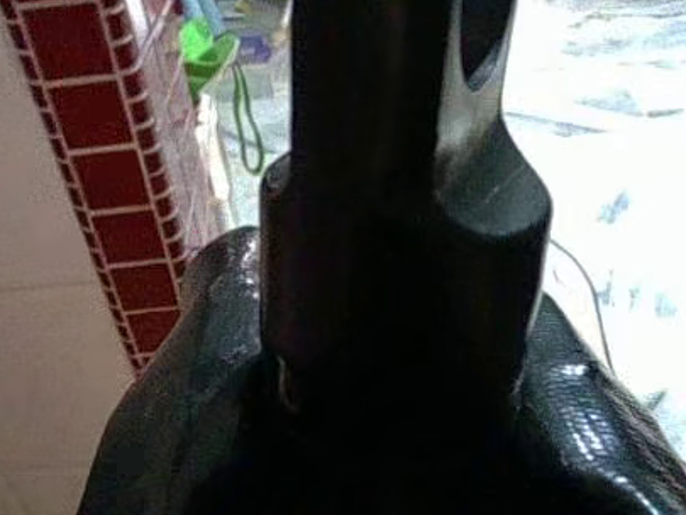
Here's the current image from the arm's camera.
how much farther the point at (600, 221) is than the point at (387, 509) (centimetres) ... 127.3
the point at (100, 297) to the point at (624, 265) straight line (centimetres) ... 96.7
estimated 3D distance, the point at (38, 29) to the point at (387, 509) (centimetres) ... 44.0
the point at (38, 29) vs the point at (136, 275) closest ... point at (38, 29)
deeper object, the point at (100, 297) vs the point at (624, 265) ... point at (624, 265)
